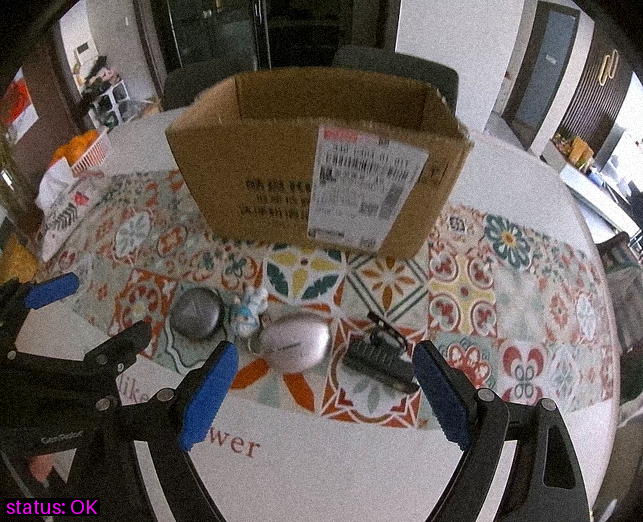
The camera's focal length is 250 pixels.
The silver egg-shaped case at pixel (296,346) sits 7.8 inches from the camera.
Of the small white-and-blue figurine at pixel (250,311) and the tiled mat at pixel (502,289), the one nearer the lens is the small white-and-blue figurine.
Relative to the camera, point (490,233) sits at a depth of 11.6 inches.
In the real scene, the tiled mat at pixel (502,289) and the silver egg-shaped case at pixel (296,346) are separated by 10.1 inches, point to point.
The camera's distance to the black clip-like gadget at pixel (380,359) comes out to 7.7 inches.
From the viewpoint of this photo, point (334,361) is 8.7 inches away.
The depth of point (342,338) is 9.1 inches.
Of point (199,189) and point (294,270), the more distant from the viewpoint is point (294,270).
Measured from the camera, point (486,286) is 10.1 inches away.
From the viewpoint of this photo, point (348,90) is 8.8 inches away.
